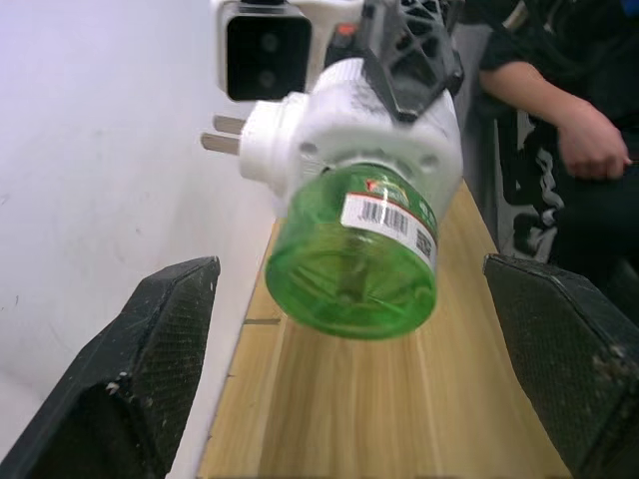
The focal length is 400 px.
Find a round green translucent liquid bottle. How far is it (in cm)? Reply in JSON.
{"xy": [349, 279], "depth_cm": 9.9}
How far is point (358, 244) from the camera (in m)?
0.092
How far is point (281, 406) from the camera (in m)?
0.364
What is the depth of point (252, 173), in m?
0.132
